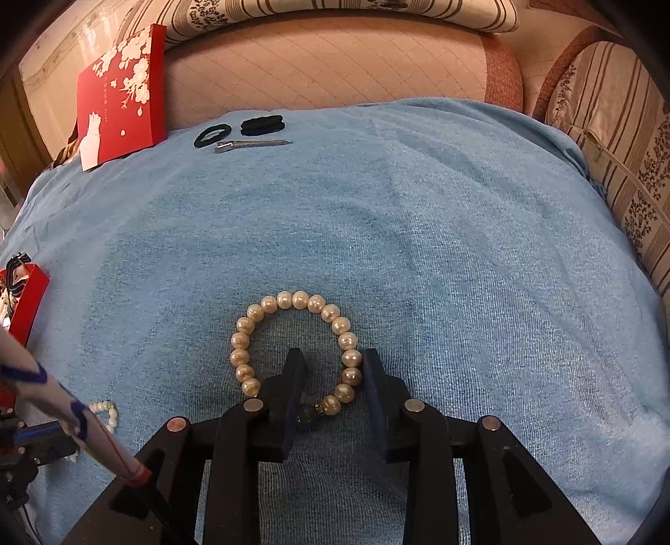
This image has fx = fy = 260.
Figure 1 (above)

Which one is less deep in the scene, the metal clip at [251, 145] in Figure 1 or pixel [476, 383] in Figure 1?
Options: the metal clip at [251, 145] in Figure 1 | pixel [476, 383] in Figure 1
pixel [476, 383] in Figure 1
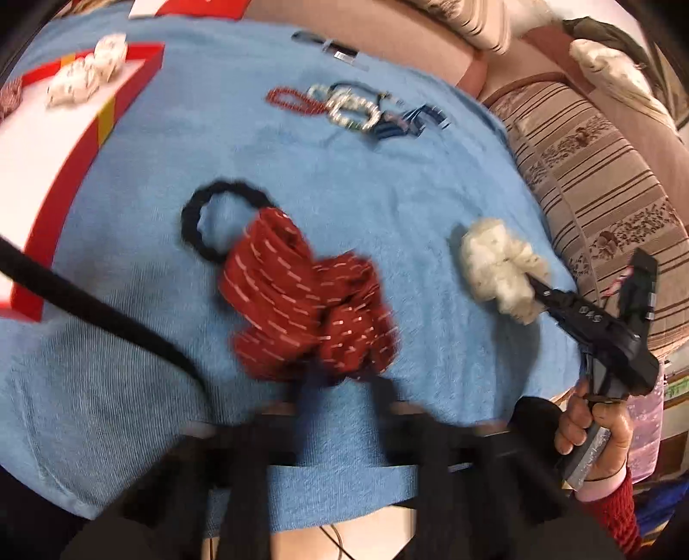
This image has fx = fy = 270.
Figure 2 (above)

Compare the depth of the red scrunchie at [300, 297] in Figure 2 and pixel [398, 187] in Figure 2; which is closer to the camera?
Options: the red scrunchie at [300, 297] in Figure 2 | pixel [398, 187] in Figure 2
the red scrunchie at [300, 297] in Figure 2
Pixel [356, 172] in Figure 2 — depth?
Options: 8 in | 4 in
8 in
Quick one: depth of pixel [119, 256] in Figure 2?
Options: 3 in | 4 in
4 in
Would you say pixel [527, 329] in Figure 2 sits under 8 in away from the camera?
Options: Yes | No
No
